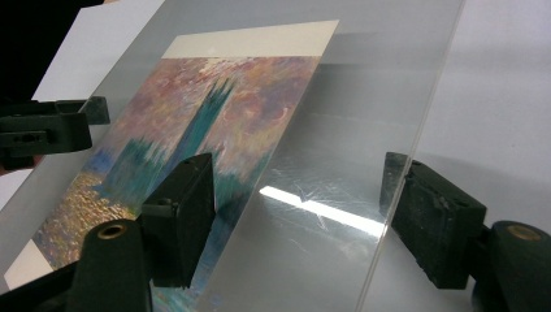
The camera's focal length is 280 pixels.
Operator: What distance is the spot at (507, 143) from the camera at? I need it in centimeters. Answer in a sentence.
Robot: The spot at (507, 143) is at a depth of 10.2 centimeters.
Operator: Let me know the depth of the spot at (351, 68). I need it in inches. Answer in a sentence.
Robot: The distance from the camera to the spot at (351, 68) is 5.4 inches.
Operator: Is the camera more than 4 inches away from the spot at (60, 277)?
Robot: no
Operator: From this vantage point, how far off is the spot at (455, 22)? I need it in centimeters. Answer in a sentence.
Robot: Measured from the camera, the spot at (455, 22) is 12.4 centimeters away.
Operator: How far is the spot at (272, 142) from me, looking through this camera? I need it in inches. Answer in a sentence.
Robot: The distance from the camera to the spot at (272, 142) is 3.7 inches.
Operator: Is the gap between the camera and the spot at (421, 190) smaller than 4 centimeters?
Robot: no
